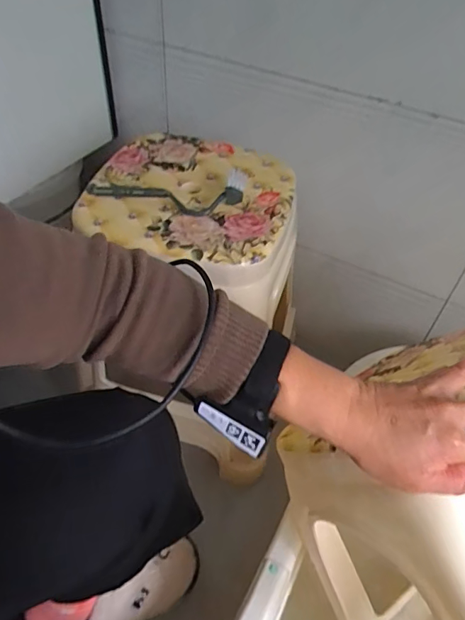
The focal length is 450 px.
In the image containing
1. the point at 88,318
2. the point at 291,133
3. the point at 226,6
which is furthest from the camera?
the point at 291,133

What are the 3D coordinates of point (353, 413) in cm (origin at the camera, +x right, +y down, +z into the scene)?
(9.4, 8.0, 34.7)

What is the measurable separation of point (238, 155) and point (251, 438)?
481 mm

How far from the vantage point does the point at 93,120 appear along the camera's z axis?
131.4 centimetres

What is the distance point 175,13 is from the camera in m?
0.70

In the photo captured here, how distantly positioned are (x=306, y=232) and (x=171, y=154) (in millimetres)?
314

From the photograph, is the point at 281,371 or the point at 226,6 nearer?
the point at 281,371

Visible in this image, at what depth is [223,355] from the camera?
332 mm

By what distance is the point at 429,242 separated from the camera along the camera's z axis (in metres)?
0.78

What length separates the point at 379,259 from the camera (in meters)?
0.84

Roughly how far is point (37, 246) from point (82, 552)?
31.9 cm

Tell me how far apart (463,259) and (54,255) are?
69.8 centimetres

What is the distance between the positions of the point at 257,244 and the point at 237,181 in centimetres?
10.0

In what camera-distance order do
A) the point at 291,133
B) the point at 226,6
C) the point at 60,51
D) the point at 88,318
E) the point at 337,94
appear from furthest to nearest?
the point at 60,51
the point at 291,133
the point at 337,94
the point at 226,6
the point at 88,318

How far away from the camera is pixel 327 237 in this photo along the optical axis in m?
0.86

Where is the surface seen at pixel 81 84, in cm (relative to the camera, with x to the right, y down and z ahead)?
(-39.6, -58.8, 116.5)

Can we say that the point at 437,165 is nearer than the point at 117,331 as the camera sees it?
No

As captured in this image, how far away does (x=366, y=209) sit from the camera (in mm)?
802

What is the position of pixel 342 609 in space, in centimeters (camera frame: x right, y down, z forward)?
(13.9, 38.1, 56.8)

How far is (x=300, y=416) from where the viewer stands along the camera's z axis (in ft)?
1.14

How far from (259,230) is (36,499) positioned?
0.39 m

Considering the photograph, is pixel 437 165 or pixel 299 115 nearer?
pixel 437 165

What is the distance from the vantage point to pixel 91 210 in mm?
584
